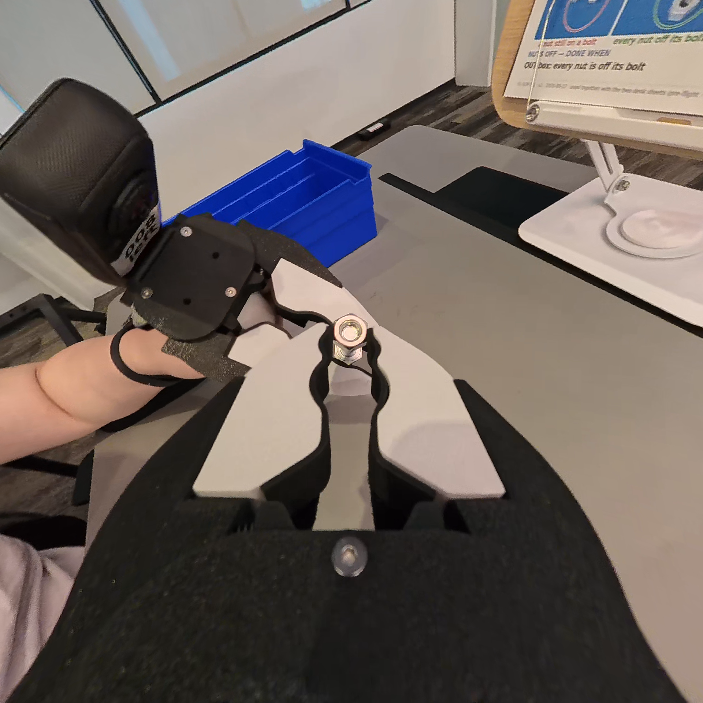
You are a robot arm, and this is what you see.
1. From the camera's point of view, how much farther is the spot at (79,316) than the spot at (181,361)? Report lengths in cm. A rough figure will do. Return JSON.
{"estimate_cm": 137}
2. How far does the spot at (661,482) lie from the point of view of this shot? Report lengths in cm. A rough figure will do. Return JSON.
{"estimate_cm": 20}
3. Give me the depth of the spot at (291,297). Report lengths in cm. A rough figure will do. Return JSON.
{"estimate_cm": 17}
4. In this image, which is closer: the spot at (53,193) or the spot at (655,17)? Return JSON.
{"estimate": "spot at (53,193)"}
